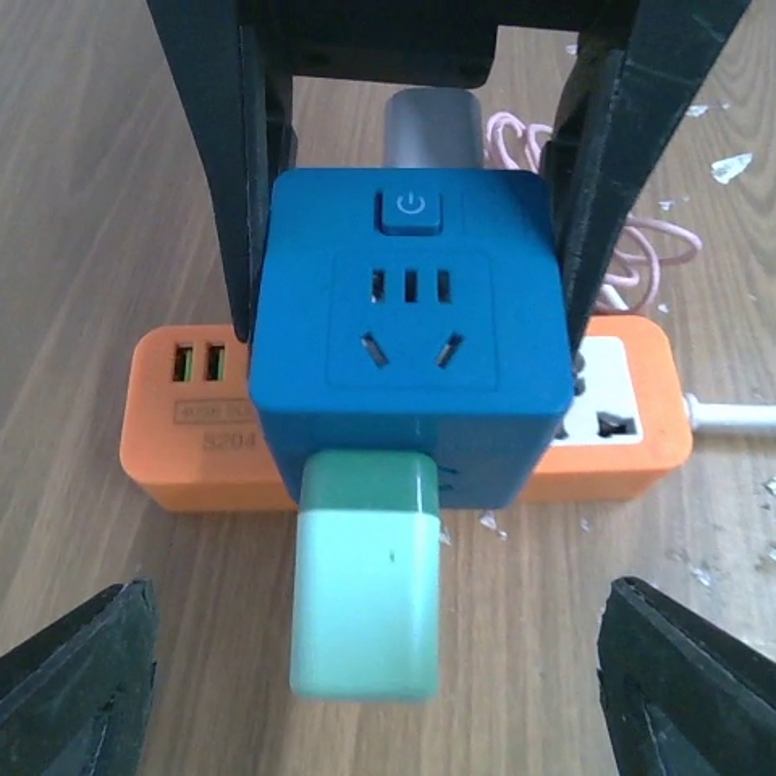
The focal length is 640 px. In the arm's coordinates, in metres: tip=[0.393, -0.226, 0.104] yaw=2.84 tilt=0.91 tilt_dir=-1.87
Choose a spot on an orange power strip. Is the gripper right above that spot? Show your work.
Orange power strip: pixel (196, 451)
Where the gripper would land: (377, 633)
Error right in the picture: about -0.049 m
Error up in the picture: about 0.052 m
Picture right, in the arm's axes = (cos(yaw), sin(yaw)) = (cos(2.84), sin(2.84)) = (-0.955, 0.297)
Picture up, in the arm's axes = (-sin(yaw), cos(yaw)) = (-0.297, -0.955)
Move = error right * picture right + error up * picture up = -0.049 * (-0.955, 0.297) + 0.052 * (-0.297, -0.955) = (0.031, -0.064) m
Goal = tip + move = (0.393, -0.226) + (0.031, -0.064) = (0.424, -0.290) m
Length of the move = sqrt(0.031^2 + (-0.064)^2) = 0.071 m
Lined up (within 0.02 m)? 0.071 >= 0.02, so no
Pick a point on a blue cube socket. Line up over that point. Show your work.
Blue cube socket: pixel (411, 330)
Where the gripper would land: (377, 633)
Error right in the picture: about 0.007 m
Error up in the picture: about 0.051 m
Picture right, in the arm's axes = (cos(yaw), sin(yaw)) = (cos(2.84), sin(2.84)) = (-0.955, 0.297)
Picture up, in the arm's axes = (-sin(yaw), cos(yaw)) = (-0.297, -0.955)
Move = error right * picture right + error up * picture up = 0.007 * (-0.955, 0.297) + 0.051 * (-0.297, -0.955) = (-0.022, -0.047) m
Goal = tip + move = (0.393, -0.226) + (-0.022, -0.047) = (0.371, -0.273) m
Length of the move = sqrt((-0.022)^2 + (-0.047)^2) = 0.052 m
Lined up to begin with (within 0.02 m)? 0.052 >= 0.02, so no
